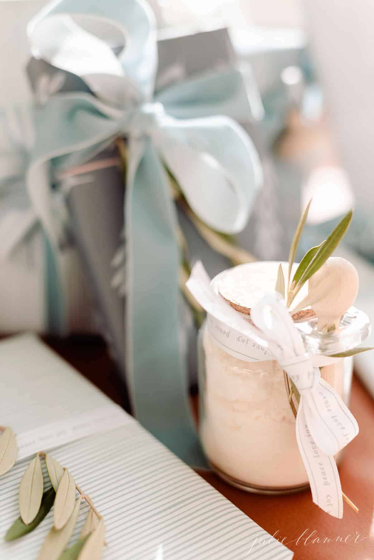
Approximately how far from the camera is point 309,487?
0.35 metres

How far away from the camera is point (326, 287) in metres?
0.29

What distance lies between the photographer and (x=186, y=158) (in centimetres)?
46

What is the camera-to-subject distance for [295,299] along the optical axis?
0.32 metres

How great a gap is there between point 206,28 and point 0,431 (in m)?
0.45

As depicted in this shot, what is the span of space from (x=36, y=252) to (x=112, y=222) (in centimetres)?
12

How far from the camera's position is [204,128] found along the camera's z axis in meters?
0.44

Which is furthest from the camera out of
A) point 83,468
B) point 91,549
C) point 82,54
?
point 82,54

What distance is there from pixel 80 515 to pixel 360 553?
0.55 ft

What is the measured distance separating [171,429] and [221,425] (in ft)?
0.33

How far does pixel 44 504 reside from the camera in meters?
0.30

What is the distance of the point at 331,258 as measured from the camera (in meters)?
0.30

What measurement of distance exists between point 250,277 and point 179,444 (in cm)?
17

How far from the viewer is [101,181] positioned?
18.4 inches

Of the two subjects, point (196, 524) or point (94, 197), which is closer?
point (196, 524)

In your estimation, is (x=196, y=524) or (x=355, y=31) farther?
(x=355, y=31)

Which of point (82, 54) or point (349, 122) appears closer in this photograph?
point (82, 54)

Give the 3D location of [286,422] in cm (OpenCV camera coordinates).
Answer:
(6, 9, 33)

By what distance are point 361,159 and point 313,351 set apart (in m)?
0.42

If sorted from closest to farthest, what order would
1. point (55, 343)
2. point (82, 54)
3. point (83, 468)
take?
point (83, 468) < point (82, 54) < point (55, 343)

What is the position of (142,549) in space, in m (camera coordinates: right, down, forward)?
(-0.02, 0.15, 0.28)

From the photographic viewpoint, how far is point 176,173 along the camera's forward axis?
0.47m

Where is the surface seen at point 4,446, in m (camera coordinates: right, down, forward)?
(-0.12, 0.11, 0.34)
